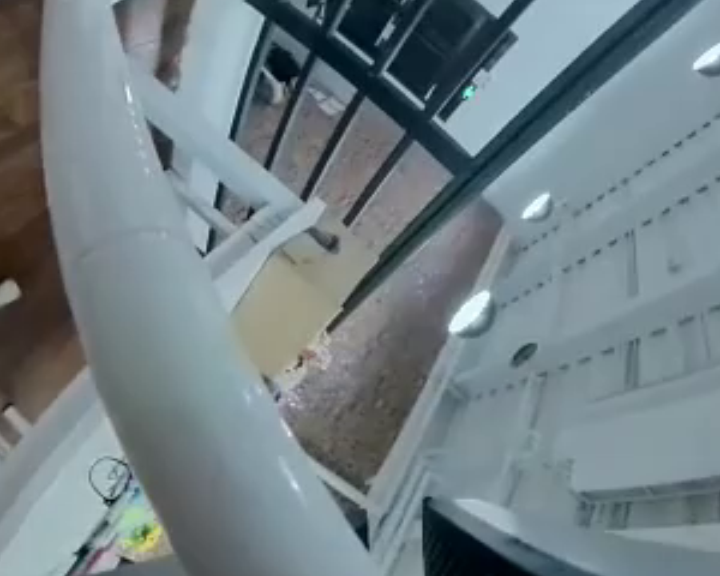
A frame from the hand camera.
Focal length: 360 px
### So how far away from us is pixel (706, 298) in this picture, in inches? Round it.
Somewhere near 82 in.

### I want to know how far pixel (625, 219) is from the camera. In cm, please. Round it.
It's about 392 cm away.

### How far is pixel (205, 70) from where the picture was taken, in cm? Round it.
Pixel (205, 70) sits about 117 cm away.

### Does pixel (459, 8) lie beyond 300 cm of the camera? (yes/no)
Yes

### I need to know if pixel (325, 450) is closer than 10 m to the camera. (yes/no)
Yes

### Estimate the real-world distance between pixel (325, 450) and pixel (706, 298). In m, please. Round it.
Roughly 4.44 m.

